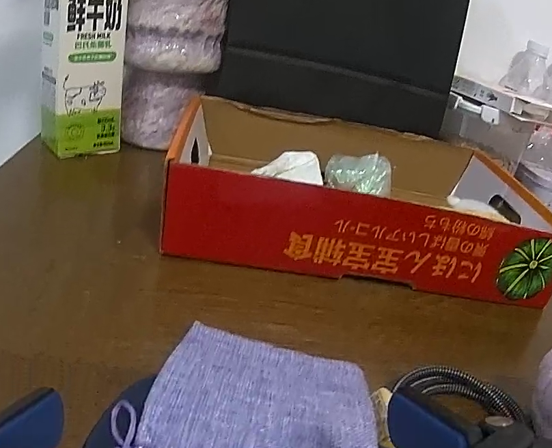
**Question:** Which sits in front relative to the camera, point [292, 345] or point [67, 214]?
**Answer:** point [292, 345]

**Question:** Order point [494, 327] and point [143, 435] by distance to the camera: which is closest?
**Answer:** point [143, 435]

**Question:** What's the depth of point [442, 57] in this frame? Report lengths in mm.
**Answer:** 528mm

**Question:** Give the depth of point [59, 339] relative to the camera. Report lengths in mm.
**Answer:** 259mm

